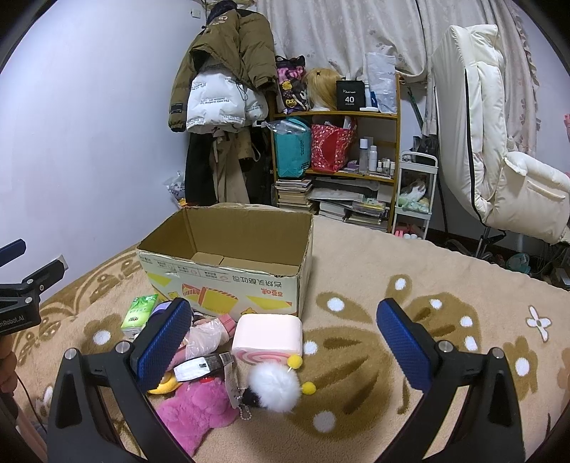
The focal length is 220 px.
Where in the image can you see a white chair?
[498, 160]

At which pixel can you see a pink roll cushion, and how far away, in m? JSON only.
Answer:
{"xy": [267, 334], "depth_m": 0.231}

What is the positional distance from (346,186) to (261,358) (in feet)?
3.56

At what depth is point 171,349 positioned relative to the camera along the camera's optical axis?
7.6 cm

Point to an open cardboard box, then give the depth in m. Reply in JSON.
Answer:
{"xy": [228, 281], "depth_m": 0.249}

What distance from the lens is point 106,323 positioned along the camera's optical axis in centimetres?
26.8

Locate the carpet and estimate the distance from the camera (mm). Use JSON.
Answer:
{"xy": [445, 285], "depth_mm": 325}

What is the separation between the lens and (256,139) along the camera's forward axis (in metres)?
1.27

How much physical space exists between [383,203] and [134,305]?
3.823 feet

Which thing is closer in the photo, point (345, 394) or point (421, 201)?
point (345, 394)

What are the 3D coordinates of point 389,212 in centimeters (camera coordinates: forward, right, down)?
(108.8, 56.8, -12.8)

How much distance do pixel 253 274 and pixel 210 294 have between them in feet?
0.28

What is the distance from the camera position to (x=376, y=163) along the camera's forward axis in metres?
1.07

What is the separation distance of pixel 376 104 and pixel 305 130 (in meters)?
0.40

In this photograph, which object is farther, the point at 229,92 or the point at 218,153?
the point at 218,153

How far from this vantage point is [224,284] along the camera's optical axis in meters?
0.25

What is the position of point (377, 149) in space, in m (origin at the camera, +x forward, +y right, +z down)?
(1.102, 0.529, -0.493)

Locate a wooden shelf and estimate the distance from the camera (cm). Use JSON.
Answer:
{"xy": [335, 171], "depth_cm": 109.2}

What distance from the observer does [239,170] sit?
1234 mm

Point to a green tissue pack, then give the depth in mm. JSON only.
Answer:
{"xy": [138, 315], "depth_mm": 257}

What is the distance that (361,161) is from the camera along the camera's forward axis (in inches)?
41.85

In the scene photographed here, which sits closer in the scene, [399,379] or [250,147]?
[399,379]

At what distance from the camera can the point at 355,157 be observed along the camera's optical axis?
117.7 cm
